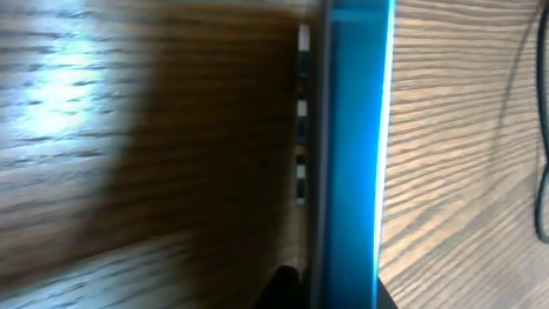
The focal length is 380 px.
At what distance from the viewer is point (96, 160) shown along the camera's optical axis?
89mm

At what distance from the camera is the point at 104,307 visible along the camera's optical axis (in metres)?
0.098

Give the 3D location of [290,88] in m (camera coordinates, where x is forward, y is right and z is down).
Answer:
(0.114, 0.005, -0.020)

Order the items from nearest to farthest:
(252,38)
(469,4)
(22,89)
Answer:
(22,89), (252,38), (469,4)

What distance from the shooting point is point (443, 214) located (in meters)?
0.181

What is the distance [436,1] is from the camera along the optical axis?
0.464 feet

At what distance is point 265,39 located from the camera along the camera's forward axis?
4.12 inches

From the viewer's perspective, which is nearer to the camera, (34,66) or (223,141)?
(34,66)

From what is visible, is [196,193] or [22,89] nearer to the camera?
[22,89]

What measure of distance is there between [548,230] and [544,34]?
0.564 feet

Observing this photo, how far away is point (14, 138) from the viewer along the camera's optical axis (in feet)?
0.261

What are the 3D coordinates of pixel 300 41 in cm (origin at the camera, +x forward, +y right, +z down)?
(10.9, 0.8, -3.2)

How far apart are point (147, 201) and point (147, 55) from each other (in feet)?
0.115

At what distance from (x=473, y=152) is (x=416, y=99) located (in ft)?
0.195

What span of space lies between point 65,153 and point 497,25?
18.3cm

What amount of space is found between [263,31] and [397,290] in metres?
0.133

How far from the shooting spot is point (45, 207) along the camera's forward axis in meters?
0.086

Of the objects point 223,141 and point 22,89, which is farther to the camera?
point 223,141

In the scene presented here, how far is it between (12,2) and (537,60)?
8.79 inches

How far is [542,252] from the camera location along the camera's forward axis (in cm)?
28.4

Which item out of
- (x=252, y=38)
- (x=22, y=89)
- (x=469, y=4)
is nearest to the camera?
(x=22, y=89)

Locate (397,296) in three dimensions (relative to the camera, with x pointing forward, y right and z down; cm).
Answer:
(17.4, 5.8, 6.6)

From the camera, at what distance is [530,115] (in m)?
0.214
